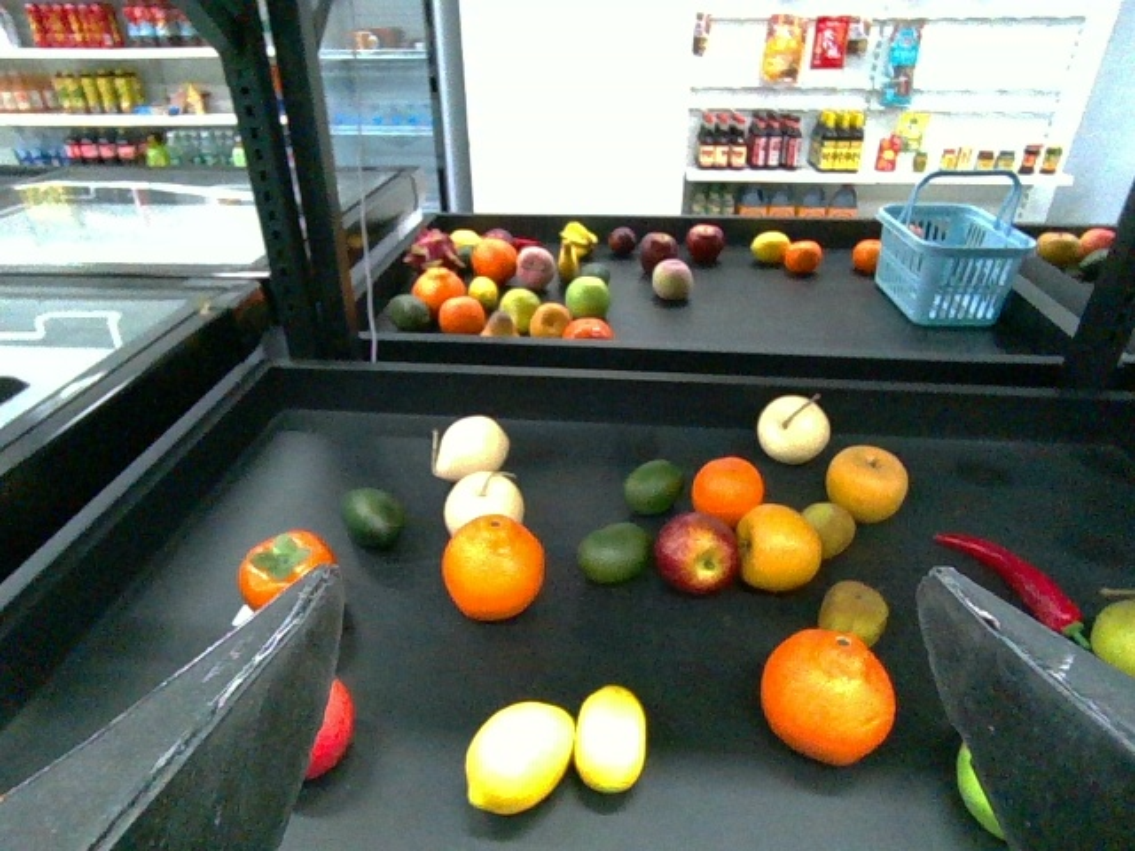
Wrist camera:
Prompt: In terms of distance from the camera, is the lemon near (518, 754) closer or farther than the black shelf tray near (1022, 468)?
Response: closer

Prompt: Going by the photo, to move the black shelf tray near (1022, 468) to where the red apple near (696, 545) is, would you go right or left?
Response: left

Prompt: Given that the lemon won't move, must the red apple go left or right to reach it?
Response: left

Prompt: For reaching the lemon, does the red apple go up or down in the picture?
Response: down

Prompt: vertically in the picture, does the black shelf tray near (1022, 468) go down or up to reach the lemon?
Response: down

Prompt: If the fingers spread to 0.1 meters, is the lemon narrow enough for them?
Response: yes

Prompt: Quick check: is the red apple more than 0.03 meters wide?
Response: yes

